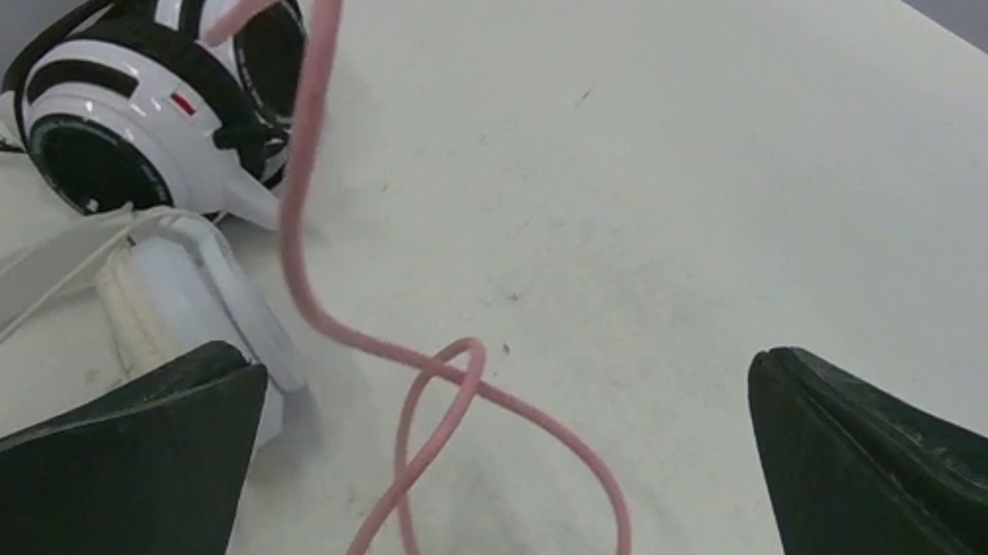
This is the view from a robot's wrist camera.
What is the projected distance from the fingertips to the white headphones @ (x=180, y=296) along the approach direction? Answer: Looking down the gripper's axis, the fingertips are behind the white headphones @ (x=180, y=296) by 0.09 meters.
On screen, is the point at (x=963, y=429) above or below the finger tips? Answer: In the shot, the point at (x=963, y=429) is below the finger tips.
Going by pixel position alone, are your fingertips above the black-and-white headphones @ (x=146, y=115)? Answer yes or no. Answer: No.
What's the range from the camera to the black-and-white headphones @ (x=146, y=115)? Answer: The range from the camera to the black-and-white headphones @ (x=146, y=115) is 0.34 meters.
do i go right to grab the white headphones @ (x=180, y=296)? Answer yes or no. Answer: No.
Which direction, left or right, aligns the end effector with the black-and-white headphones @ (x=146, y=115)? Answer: In the photo, the black-and-white headphones @ (x=146, y=115) is found to the left of the gripper.
